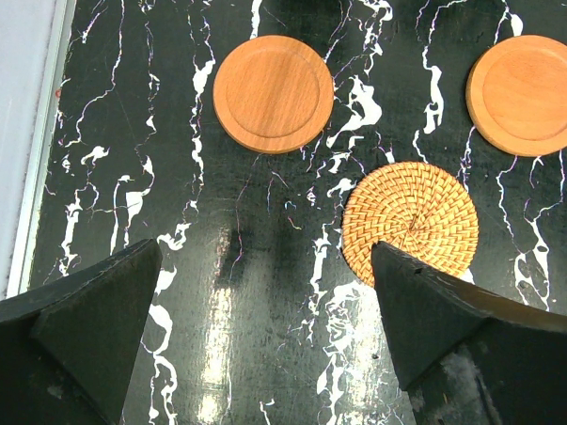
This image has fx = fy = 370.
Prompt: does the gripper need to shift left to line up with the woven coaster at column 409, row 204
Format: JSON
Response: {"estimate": false}

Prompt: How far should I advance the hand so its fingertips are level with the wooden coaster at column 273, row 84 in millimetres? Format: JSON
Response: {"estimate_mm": 163}

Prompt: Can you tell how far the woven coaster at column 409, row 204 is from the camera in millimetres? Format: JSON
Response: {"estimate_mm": 264}

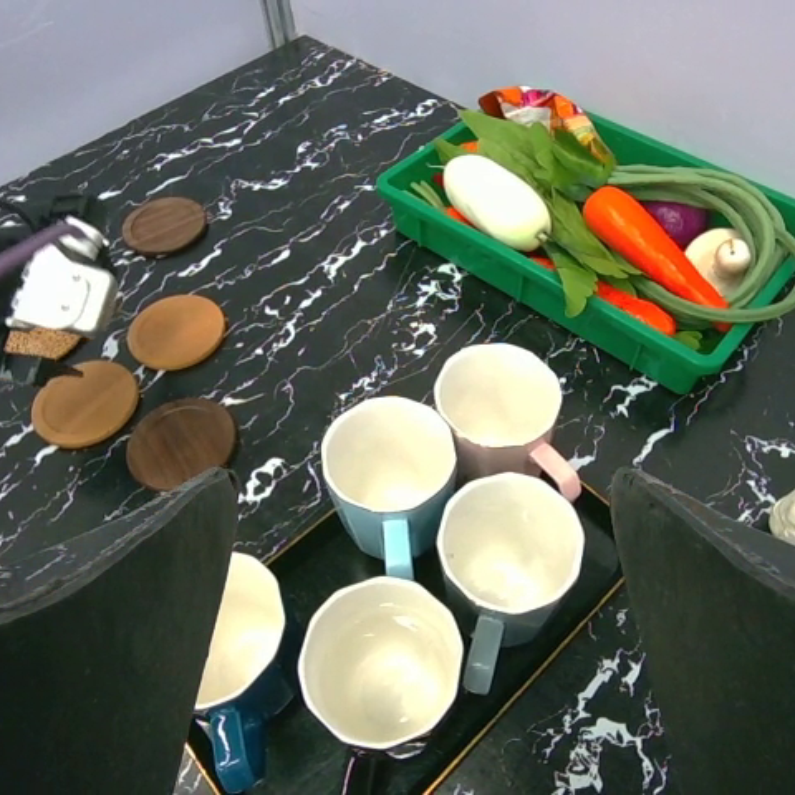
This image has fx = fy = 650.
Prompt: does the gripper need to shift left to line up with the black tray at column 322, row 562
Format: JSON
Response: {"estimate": true}

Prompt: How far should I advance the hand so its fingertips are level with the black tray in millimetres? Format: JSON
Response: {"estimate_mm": 136}

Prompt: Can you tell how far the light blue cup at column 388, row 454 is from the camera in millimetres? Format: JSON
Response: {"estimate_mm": 424}

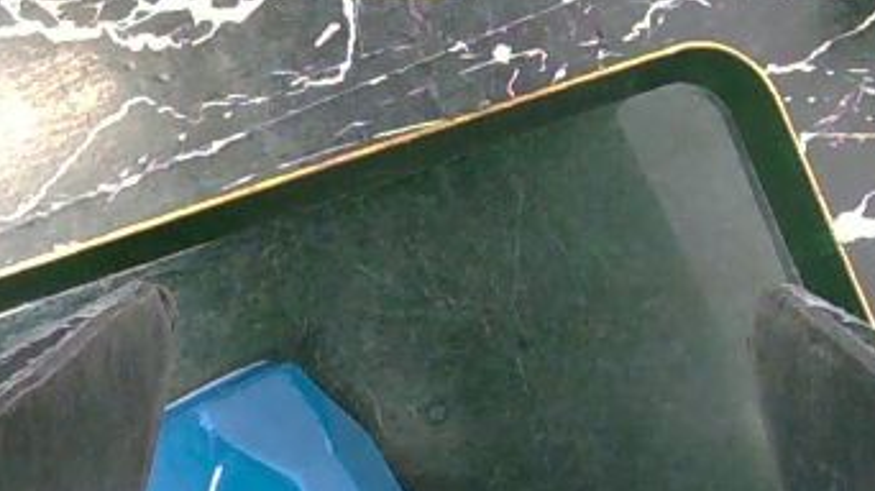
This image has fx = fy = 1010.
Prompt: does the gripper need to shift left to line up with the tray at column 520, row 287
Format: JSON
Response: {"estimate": false}

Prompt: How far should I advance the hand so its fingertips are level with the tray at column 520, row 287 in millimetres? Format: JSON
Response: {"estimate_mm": 120}

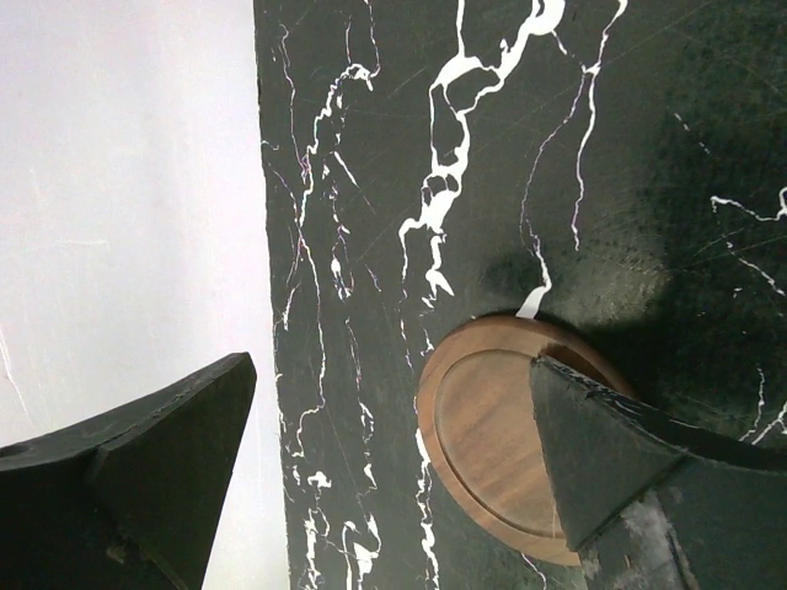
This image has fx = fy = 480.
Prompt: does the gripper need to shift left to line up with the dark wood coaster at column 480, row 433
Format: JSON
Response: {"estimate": false}

